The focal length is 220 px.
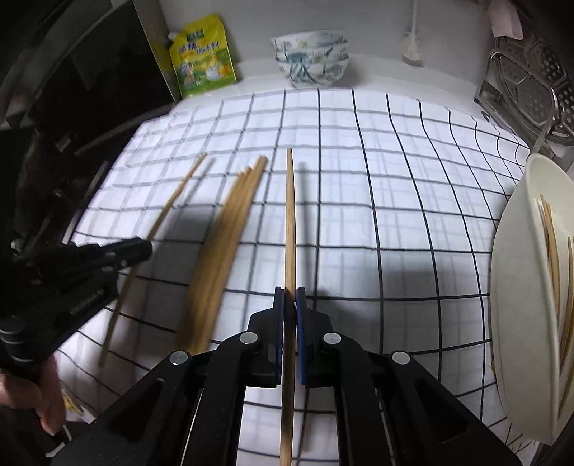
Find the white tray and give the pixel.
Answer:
(517, 287)

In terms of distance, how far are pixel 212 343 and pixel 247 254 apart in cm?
7.1

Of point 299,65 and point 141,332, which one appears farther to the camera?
point 299,65

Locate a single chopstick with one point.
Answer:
(290, 222)

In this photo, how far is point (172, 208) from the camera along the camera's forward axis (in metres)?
0.200

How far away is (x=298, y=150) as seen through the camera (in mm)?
215

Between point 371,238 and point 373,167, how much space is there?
81 millimetres

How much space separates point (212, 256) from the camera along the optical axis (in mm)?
166

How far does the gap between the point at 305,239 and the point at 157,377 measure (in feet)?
0.443

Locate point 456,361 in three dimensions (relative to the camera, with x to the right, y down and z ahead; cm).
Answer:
(12.1, 8.4, 10.7)

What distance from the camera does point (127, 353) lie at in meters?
0.134

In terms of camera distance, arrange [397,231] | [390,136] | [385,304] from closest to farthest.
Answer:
[385,304], [397,231], [390,136]

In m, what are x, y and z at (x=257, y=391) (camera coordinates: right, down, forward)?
(-0.020, 0.095, 0.118)

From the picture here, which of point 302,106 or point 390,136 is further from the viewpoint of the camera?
point 302,106

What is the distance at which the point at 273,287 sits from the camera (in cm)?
15.2

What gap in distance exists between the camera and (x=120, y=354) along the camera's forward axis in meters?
0.134

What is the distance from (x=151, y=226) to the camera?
19.3 cm

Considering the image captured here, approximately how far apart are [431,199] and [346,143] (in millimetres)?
106

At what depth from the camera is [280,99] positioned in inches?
10.03
